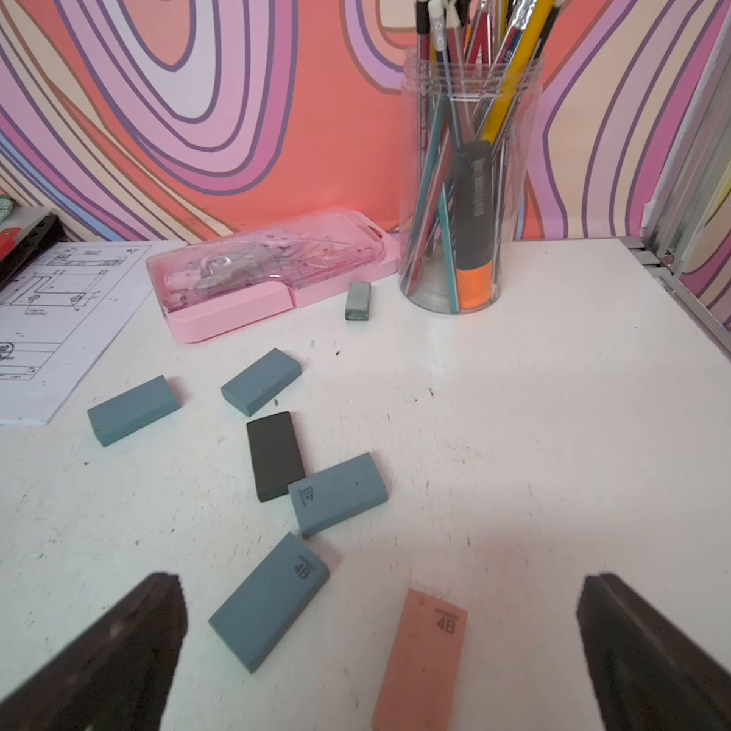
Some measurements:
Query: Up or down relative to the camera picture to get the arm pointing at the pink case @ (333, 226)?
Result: up
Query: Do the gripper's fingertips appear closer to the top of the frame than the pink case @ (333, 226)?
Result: no
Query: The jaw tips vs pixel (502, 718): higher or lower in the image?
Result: higher
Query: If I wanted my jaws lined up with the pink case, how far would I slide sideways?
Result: 5.6 cm to the left
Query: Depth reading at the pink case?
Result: 38.4 cm
